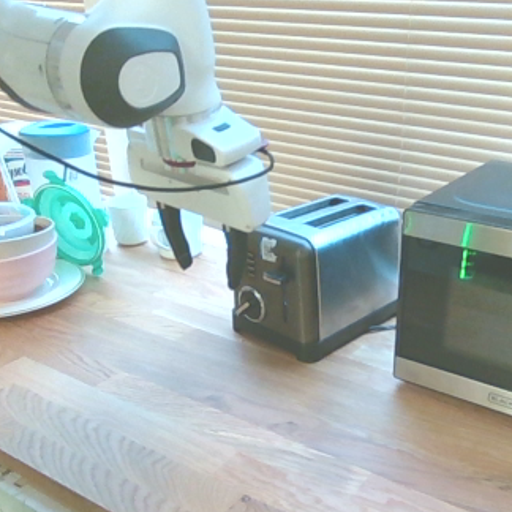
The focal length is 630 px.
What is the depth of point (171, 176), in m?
0.726
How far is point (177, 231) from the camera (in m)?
0.792
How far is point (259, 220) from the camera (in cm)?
69.5
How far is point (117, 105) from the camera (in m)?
0.556
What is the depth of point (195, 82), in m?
0.631
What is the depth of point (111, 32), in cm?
53.6
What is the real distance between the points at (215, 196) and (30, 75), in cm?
20.8
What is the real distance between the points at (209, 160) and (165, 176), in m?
0.105
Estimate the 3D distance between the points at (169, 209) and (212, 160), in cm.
14.8
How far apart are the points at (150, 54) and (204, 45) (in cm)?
8.0
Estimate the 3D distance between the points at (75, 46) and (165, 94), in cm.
8.2
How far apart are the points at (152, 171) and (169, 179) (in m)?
0.029
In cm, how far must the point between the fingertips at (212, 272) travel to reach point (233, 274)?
5.4
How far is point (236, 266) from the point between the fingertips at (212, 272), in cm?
6.3
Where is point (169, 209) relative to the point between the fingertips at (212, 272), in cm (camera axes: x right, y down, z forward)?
-4.5, -7.3, -4.0
